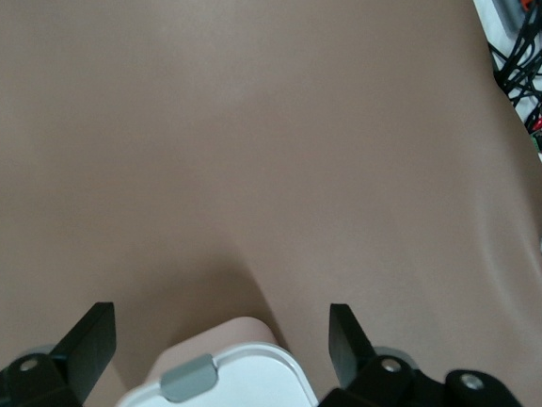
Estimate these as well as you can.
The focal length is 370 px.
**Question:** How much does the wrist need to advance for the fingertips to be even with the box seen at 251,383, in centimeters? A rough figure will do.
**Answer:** 23 cm

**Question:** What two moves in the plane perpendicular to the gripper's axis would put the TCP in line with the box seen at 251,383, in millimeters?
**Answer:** 18 mm right, then 185 mm down

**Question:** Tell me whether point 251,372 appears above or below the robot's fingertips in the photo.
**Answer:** below

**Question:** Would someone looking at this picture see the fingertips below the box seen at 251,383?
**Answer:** no

